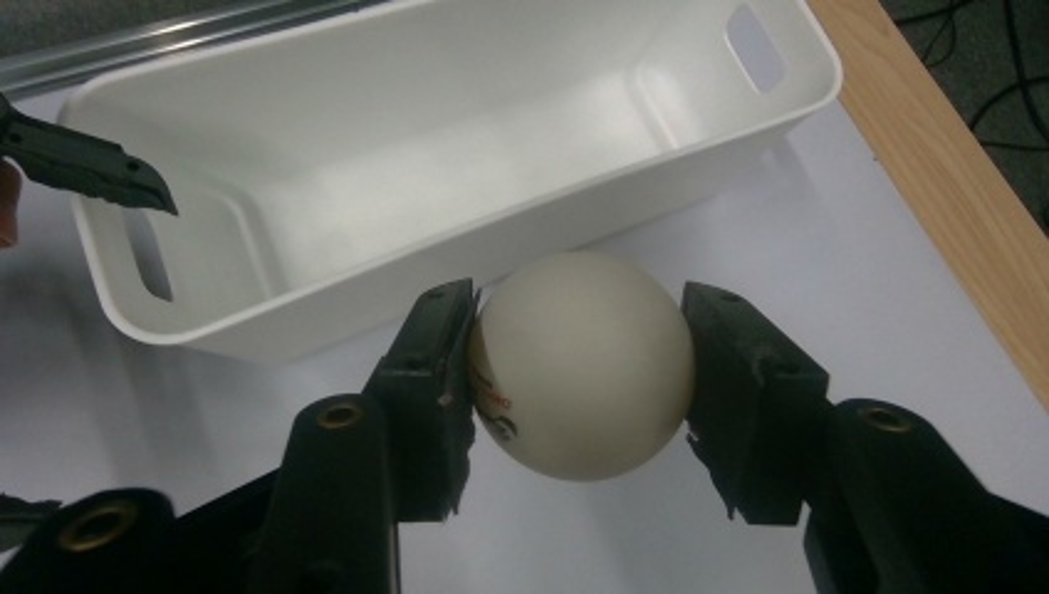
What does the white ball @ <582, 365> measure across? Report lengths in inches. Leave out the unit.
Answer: 1.4
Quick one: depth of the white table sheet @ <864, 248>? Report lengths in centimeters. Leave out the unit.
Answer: 30.5
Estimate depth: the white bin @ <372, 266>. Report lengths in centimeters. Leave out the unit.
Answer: 17.4
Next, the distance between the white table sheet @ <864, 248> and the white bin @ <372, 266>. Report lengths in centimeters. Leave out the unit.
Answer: 27.7
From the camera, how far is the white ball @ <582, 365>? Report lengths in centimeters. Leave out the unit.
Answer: 8.2
